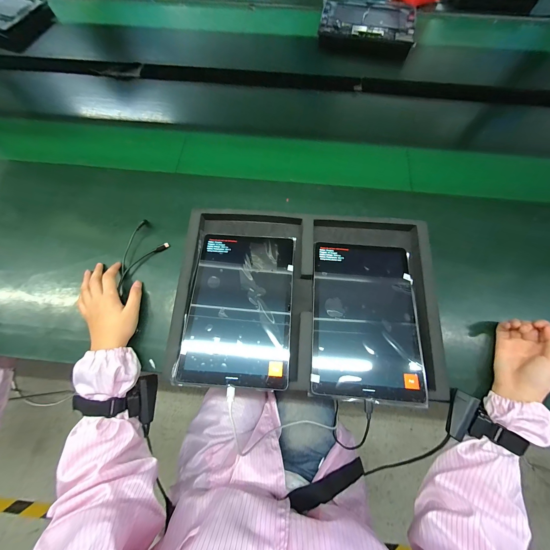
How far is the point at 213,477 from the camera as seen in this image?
42.5cm

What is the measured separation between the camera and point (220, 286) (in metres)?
0.424

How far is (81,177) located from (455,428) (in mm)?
842

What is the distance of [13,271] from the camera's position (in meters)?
0.460

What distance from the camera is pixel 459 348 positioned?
41.6 cm

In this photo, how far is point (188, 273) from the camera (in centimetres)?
42.2

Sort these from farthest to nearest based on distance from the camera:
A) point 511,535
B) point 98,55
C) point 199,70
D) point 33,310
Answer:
point 98,55 → point 199,70 → point 33,310 → point 511,535

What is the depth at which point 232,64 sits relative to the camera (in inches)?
42.70

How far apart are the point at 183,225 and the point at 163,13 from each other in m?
0.915

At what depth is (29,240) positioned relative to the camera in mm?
483

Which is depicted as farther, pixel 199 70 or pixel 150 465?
pixel 199 70

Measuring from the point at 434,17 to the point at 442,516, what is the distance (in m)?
1.210

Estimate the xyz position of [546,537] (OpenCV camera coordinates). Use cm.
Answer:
(106.4, 103.1, 96.3)

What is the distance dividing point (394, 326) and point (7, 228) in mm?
764

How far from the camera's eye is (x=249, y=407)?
1.779ft

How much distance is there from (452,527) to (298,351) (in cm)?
28.5

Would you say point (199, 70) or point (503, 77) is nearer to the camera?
point (199, 70)

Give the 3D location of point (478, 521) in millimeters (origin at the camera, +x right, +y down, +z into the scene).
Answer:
(246, 299, 297)

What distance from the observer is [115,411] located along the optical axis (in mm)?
364

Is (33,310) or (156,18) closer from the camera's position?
(33,310)

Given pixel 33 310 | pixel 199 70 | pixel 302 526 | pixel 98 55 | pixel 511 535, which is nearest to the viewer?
pixel 302 526

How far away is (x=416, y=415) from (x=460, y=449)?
78.9 cm

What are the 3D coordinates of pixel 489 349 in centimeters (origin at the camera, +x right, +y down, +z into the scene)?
(36.5, 12.7, 41.8)
